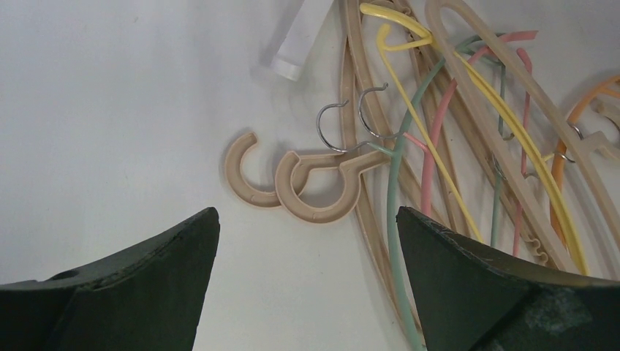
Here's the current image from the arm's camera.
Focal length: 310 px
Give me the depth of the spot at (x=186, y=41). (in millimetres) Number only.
328
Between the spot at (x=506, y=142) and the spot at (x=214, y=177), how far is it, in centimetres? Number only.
31.7
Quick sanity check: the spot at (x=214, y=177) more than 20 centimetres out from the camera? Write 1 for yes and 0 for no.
1
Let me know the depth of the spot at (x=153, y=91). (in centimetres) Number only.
30.7
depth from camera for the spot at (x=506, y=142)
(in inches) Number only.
13.8
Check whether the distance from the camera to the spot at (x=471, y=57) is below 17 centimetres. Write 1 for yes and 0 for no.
0
